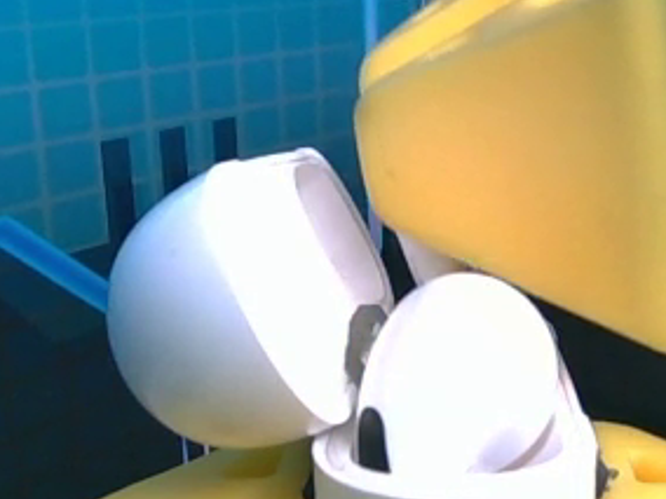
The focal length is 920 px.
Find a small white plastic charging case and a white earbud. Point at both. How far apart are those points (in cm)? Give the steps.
Small white plastic charging case: at (240, 286), depth ~ 6.0 cm
White earbud: at (458, 392), depth ~ 6.7 cm
Difference in the image plane ~ 1.7 cm
Depth difference = 6.7 - 6.0 = 0.7 cm
Straight-line distance = sqrt(difference in the image plane**2 + depth difference**2) = sqrt(1.7**2 + 0.7**2) = 1.8 cm
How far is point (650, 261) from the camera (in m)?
0.077
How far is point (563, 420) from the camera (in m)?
0.068
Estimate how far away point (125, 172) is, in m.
0.587
